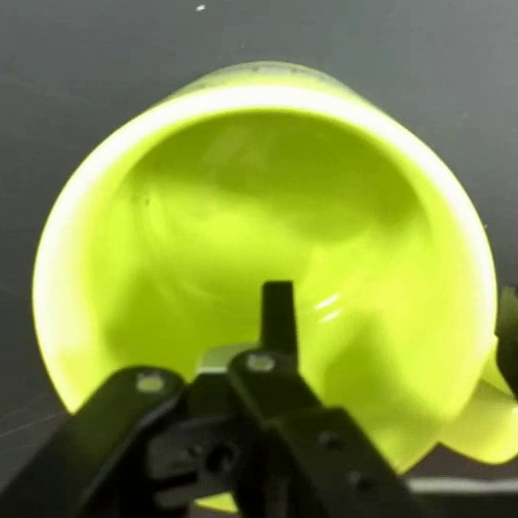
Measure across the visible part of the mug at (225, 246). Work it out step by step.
Real span ≈ 8.8 cm
Edges: (49, 214), (496, 296)
Apparent span = √((496 - 49)² + (296 - 214)²) = 454 px
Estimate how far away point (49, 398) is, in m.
0.246
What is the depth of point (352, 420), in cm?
10.1
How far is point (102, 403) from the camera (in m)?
0.112
